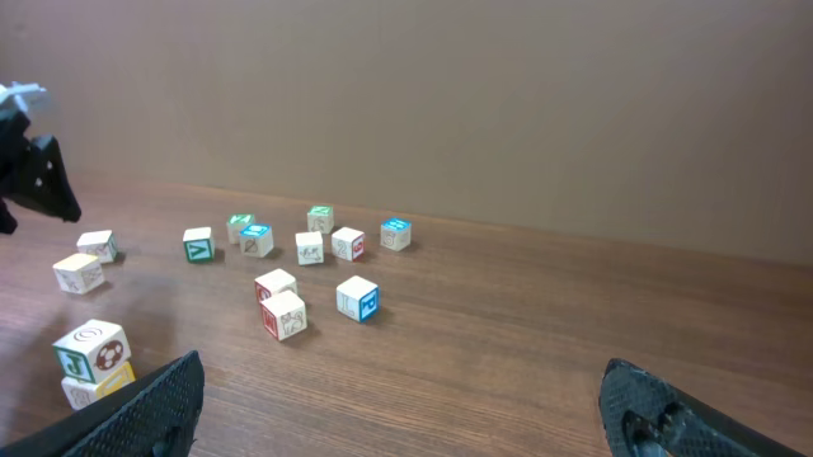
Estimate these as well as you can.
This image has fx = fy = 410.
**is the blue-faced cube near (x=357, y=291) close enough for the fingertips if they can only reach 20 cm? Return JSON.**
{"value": false}

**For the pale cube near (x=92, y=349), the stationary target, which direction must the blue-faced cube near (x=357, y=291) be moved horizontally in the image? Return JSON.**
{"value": "left"}

